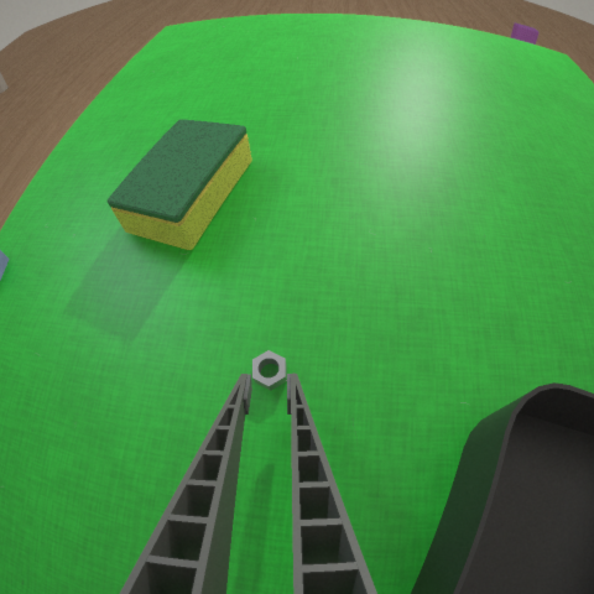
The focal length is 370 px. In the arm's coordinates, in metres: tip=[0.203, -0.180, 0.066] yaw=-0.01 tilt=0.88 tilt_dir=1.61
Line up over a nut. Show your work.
Nut: at (269, 360)
Where the gripper would land, going straight down: (274, 393)
Gap right in the picture ≈ -0.002 m
Gap up in the picture ≈ 0.016 m
Picture right, in the arm's axes = (cos(yaw), sin(yaw)) = (cos(-0.01), sin(-0.01)) = (1.000, -0.010)
Picture up, in the arm's axes = (-sin(yaw), cos(yaw)) = (0.010, 1.000)
Move = gap right × picture right + gap up × picture up = -0.002 × (1.000, -0.010) + 0.016 × (0.010, 1.000) = (-0.002, 0.016) m
New position = tip + move = (0.203, -0.180) + (-0.002, 0.016) = (0.201, -0.164) m
Distance to move = √((-0.002)² + 0.016²) = 0.016 m
Lined up to begin with (within 0.02 m)? 0.016 < 0.02, so yes
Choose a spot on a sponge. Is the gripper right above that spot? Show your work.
Sponge: at (182, 182)
Where the gripper would land, going straight down: (274, 393)
Gap right in the picture ≈ -0.054 m
Gap up in the picture ≈ 0.118 m
Picture right, in the arm's axes = (cos(yaw), sin(yaw)) = (cos(-0.01), sin(-0.01)) = (1.000, -0.010)
Picture up, in the arm's axes = (-sin(yaw), cos(yaw)) = (0.010, 1.000)
Move = gap right × picture right + gap up × picture up = -0.054 × (1.000, -0.010) + 0.118 × (0.010, 1.000) = (-0.053, 0.119) m
New position = tip + move = (0.203, -0.180) + (-0.053, 0.119) = (0.150, -0.061) m
Distance to move = √((-0.053)² + 0.119²) = 0.130 m
Lined up (within 0.02 m)? 0.130 ≥ 0.02, so no
